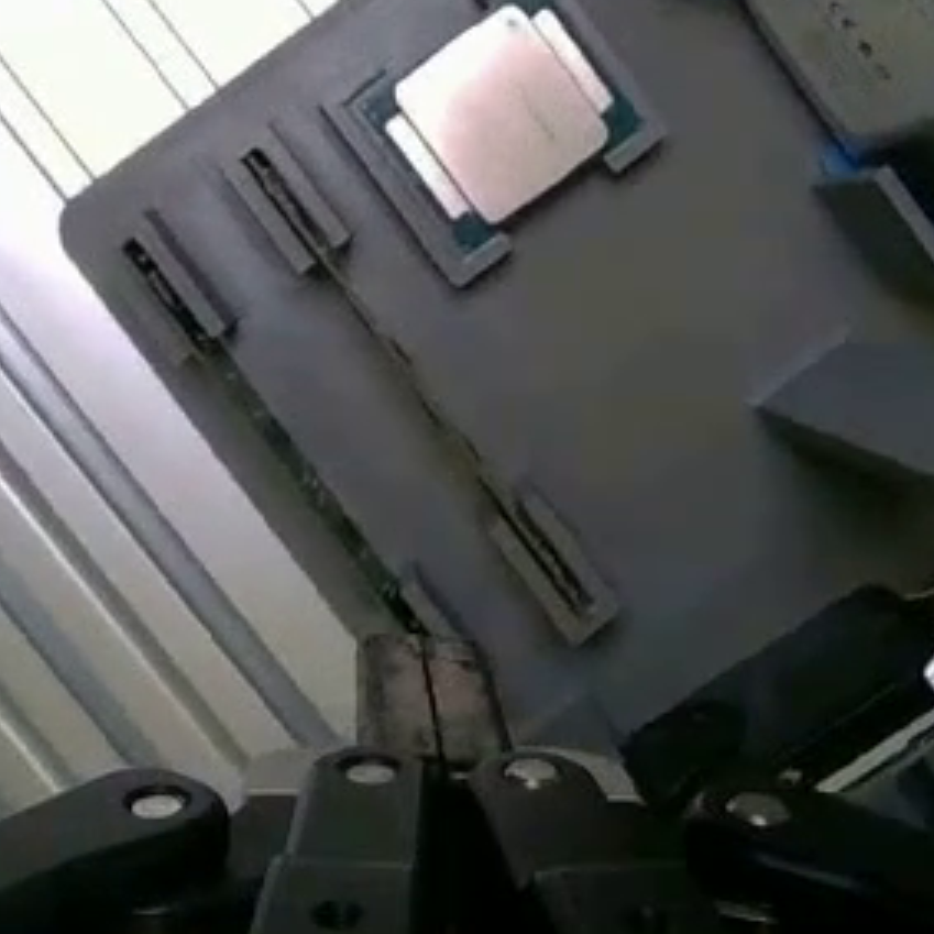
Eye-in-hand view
**Question:** 2 cm wide hole, the square silver processor chip at [503, 110] pass or not
Yes or no?
**Answer:** no

**Question:** Range to the square silver processor chip at [503, 110] in centimetres? Answer in a sentence.
**Answer:** Looking through the camera, the square silver processor chip at [503, 110] is about 31 cm away.

